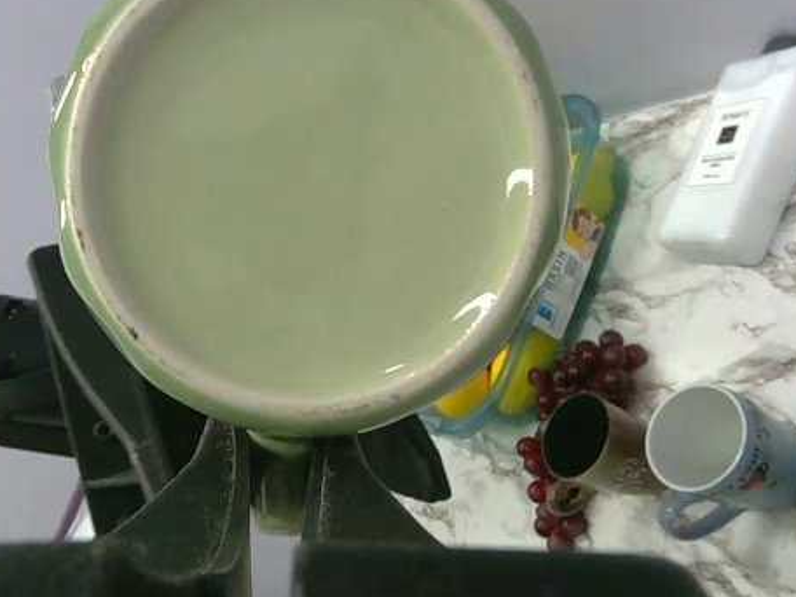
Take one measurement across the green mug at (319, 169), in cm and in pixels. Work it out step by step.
Real span ≈ 7.4 cm
Edge pixels: (63, 255), (554, 91)
Span in the image = sqrt((554 - 63)^2 + (255 - 91)^2) = 518 px
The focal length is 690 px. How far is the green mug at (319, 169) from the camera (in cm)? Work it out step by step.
Distance = focal length * real span / span in the image = 690 * 7.4 / 518 = 9.9 cm
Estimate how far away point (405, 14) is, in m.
0.094
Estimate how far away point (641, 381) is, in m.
0.581
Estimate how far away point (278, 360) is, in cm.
10.0
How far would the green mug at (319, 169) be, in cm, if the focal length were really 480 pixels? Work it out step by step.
Distance = focal length * real span / span in the image = 480 * 7.4 / 518 = 6.9 cm
